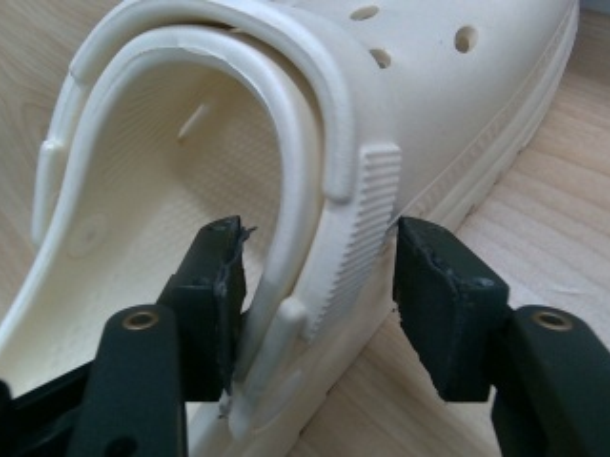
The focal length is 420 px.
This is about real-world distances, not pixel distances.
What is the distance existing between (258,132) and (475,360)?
12.2cm

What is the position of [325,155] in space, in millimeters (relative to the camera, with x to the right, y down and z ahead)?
(4, -16, 88)

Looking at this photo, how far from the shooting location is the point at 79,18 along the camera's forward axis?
0.853 ft

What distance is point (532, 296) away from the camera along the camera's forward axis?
0.444ft

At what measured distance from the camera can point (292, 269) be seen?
0.09m

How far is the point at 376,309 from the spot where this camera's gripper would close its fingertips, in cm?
2.2

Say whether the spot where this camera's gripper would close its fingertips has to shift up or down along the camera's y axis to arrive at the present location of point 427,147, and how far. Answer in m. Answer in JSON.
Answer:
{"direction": "up", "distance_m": 0.026}

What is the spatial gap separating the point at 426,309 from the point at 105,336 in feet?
0.19

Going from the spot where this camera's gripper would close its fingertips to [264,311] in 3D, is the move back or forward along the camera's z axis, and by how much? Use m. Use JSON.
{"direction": "back", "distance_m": 0.028}

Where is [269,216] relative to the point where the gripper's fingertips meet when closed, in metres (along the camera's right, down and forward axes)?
(-0.018, -0.014, 0.055)

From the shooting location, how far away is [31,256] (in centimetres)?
19.5

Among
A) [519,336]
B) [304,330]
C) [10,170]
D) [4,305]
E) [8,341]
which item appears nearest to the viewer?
[519,336]

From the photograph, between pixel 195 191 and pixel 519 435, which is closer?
pixel 519 435

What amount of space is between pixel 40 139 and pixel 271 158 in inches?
5.84

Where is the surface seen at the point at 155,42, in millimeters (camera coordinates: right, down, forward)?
(-37, -46, 101)

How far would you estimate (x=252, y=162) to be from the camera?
16.9cm

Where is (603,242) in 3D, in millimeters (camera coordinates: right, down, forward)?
(95, 5, 136)

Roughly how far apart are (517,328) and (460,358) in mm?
11

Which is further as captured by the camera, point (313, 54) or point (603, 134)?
point (603, 134)

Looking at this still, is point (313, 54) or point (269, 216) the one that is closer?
point (313, 54)

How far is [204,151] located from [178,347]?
11.5 centimetres

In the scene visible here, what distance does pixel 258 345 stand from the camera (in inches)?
3.29

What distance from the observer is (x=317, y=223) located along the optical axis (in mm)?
90

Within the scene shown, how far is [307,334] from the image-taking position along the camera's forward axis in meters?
0.09

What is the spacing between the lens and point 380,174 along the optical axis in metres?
0.08

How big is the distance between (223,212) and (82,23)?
0.611 feet

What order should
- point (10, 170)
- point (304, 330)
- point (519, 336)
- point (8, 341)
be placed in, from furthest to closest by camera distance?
point (10, 170) → point (8, 341) → point (304, 330) → point (519, 336)
